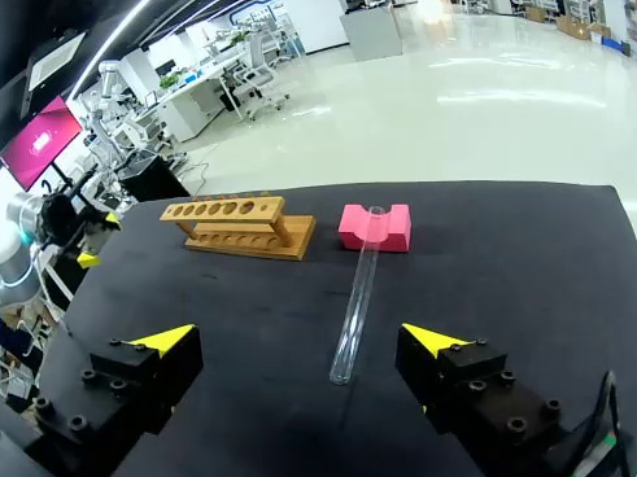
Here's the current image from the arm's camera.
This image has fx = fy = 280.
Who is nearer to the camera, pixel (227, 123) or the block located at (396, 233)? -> Looks like the block located at (396, 233).
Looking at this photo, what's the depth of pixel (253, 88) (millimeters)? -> Close to 2791mm.
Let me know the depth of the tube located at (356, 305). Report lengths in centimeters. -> I'd say 29.2cm.
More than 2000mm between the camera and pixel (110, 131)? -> yes
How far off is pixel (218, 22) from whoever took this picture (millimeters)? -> About 4580mm.
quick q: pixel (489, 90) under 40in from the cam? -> no
